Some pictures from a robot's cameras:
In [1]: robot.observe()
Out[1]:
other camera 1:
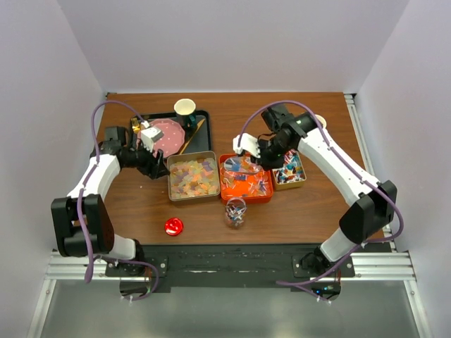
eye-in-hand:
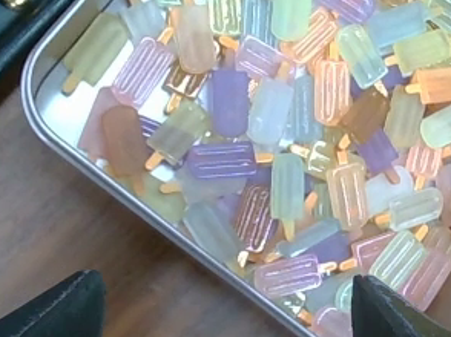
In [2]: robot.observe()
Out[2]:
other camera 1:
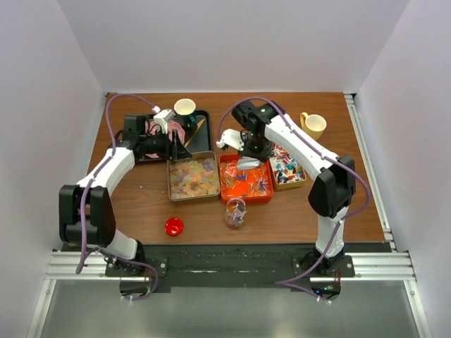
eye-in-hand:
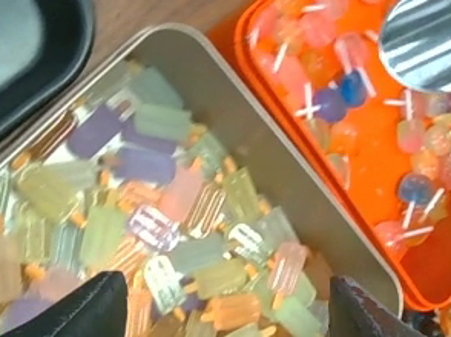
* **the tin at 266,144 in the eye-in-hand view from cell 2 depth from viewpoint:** 11in
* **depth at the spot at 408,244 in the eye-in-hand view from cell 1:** 10in
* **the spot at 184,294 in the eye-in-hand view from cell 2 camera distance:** 11in
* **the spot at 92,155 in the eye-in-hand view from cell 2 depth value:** 11in
